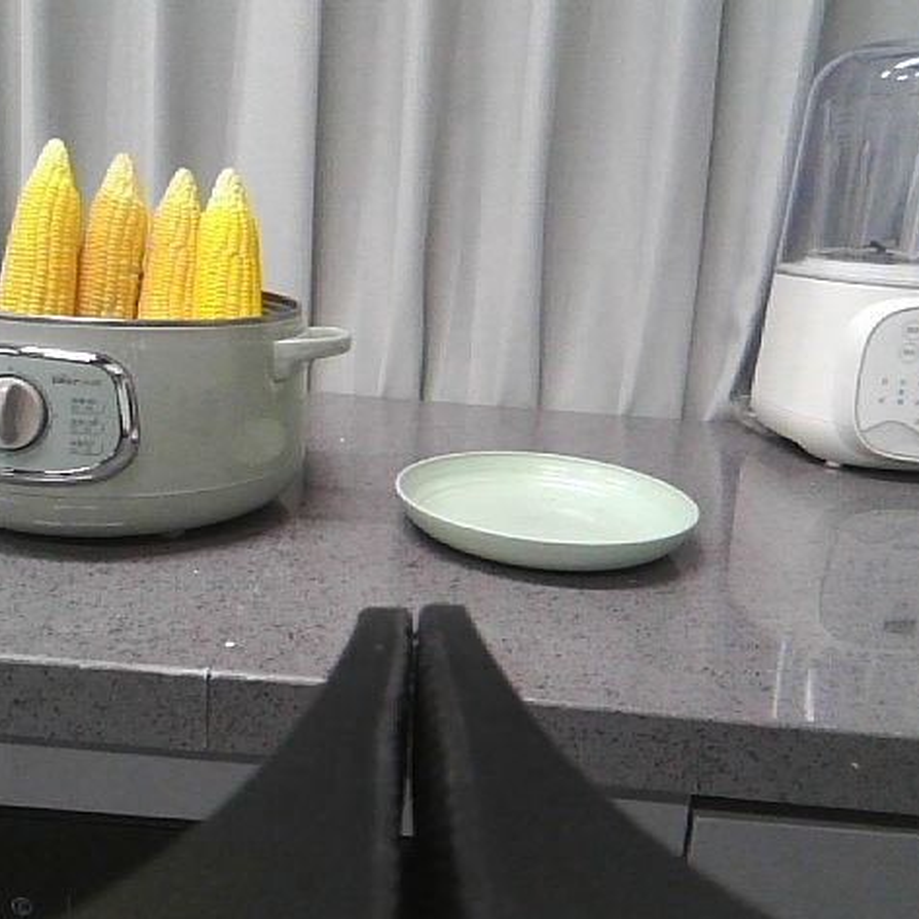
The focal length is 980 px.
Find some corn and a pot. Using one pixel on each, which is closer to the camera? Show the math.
Corn: pixel (43, 238), depth ≈ 64.7 cm
Pot: pixel (57, 427), depth ≈ 52.2 cm
Comparison: 52.2 < 64.7
Closer to the camera: pot
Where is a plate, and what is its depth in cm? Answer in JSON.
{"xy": [516, 507], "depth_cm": 67.5}
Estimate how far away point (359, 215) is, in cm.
104.1
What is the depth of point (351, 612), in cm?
50.7
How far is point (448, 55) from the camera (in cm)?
99.2
